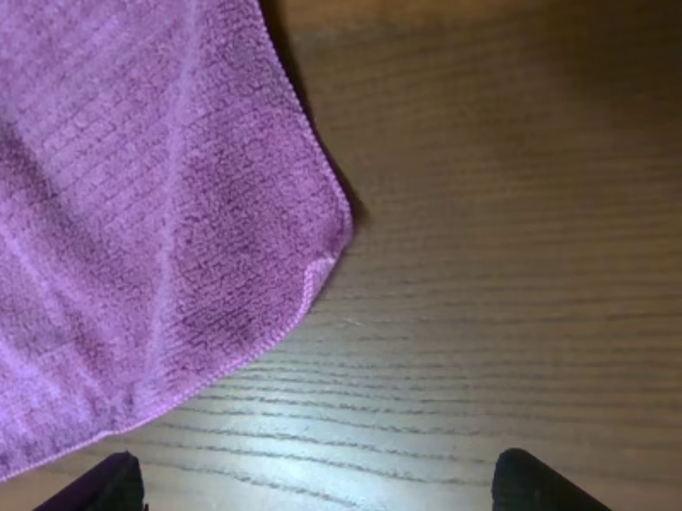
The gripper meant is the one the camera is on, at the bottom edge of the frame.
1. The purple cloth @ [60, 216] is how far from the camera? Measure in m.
Roughly 0.244 metres.
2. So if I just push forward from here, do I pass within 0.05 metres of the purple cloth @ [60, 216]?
No
